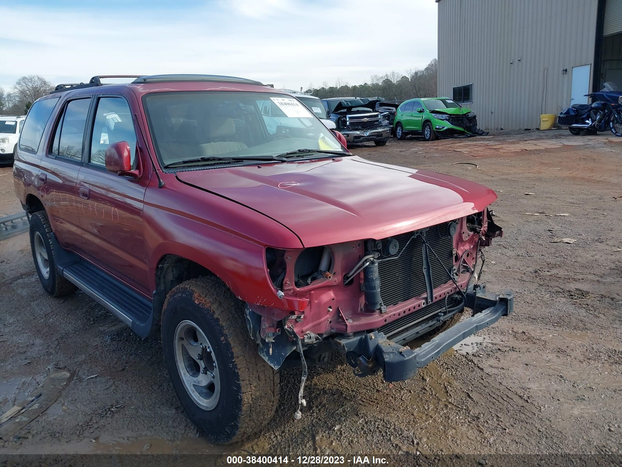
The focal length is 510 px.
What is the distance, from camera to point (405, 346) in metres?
3.24

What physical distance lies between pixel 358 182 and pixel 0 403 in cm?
283

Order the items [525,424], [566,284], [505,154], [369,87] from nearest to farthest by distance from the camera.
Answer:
[525,424]
[566,284]
[505,154]
[369,87]

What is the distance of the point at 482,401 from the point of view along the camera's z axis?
3199 millimetres

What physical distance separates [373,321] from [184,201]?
4.16ft

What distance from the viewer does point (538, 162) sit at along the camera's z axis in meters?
12.6

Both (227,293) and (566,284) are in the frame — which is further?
(566,284)

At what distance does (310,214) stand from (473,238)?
146 centimetres

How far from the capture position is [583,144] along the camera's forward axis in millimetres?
14641

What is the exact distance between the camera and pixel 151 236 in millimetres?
3150

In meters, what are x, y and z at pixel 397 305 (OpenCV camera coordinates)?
(0.50, 0.42, 2.91)

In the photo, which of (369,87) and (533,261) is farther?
(369,87)

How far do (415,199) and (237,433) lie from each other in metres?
1.65

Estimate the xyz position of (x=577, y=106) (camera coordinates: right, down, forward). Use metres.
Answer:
(8.89, -4.24, 16.84)

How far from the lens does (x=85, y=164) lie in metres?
4.10

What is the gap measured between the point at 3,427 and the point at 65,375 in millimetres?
636

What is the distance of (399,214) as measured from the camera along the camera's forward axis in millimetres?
2744

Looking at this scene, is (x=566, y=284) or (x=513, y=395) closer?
(x=513, y=395)

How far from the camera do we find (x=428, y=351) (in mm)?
2701

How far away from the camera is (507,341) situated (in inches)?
156

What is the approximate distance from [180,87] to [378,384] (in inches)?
102

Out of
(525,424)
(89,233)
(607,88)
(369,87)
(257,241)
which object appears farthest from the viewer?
(369,87)

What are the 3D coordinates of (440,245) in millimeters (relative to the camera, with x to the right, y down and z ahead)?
(812, 78, 3174)
